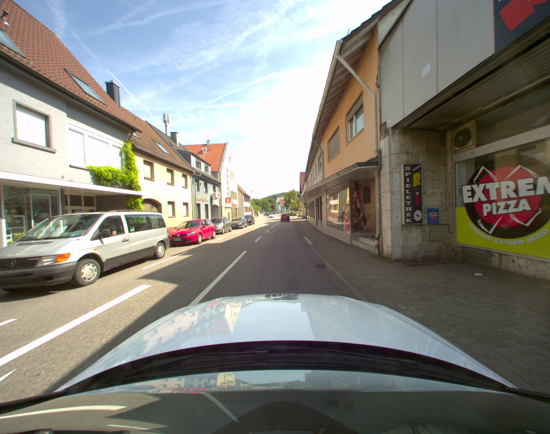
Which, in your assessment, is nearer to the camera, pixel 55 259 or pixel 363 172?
pixel 55 259

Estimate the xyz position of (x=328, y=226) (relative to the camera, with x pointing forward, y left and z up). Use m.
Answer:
(12.95, -3.12, -0.65)

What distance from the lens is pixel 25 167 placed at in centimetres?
746

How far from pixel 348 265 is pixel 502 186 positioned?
3.60 metres

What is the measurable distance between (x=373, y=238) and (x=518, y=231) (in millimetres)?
3227

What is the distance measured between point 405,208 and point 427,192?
0.87m

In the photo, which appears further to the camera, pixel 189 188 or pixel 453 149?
pixel 189 188

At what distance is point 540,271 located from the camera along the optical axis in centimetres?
364

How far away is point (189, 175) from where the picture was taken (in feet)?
67.6

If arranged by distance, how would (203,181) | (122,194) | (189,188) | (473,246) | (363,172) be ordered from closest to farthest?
(473,246), (363,172), (122,194), (189,188), (203,181)

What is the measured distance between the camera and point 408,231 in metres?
6.19

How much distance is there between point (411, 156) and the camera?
611 centimetres

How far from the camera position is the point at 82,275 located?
189 inches

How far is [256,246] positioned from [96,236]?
6036mm

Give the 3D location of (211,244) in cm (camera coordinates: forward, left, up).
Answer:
(1108, 364, -153)

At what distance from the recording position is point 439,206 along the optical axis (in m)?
5.89

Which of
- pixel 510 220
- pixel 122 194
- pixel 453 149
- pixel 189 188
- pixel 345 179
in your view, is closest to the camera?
pixel 510 220

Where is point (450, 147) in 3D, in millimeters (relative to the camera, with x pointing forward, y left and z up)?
(5309, -4435, 1747)

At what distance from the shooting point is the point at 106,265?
5593 mm

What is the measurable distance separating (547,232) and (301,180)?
4764cm

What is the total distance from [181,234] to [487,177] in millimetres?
12308

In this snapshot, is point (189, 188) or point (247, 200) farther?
point (247, 200)

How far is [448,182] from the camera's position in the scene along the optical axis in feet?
18.7
